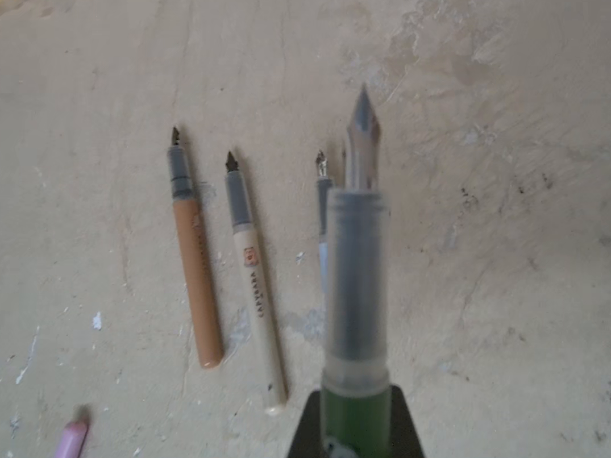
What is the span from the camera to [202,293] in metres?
0.201

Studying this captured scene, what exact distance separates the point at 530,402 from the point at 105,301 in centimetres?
21.7

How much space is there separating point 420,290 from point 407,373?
0.113ft

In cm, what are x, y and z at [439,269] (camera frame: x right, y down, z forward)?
(6.2, 1.7, 17.3)

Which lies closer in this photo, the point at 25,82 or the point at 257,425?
the point at 257,425

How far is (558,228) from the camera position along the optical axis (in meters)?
0.159

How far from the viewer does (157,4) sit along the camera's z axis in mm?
252

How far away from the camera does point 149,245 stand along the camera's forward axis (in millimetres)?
225

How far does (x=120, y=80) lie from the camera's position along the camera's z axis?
250 mm

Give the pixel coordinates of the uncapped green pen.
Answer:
(356, 307)

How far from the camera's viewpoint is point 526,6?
17.5 centimetres

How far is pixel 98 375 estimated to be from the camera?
223mm

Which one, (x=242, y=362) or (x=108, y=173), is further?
(x=108, y=173)

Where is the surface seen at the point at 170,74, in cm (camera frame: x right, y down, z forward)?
(-8.1, -8.9, 23.9)

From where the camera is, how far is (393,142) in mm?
188

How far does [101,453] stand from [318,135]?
0.613ft

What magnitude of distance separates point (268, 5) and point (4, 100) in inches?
7.70

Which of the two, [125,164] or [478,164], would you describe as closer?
[478,164]
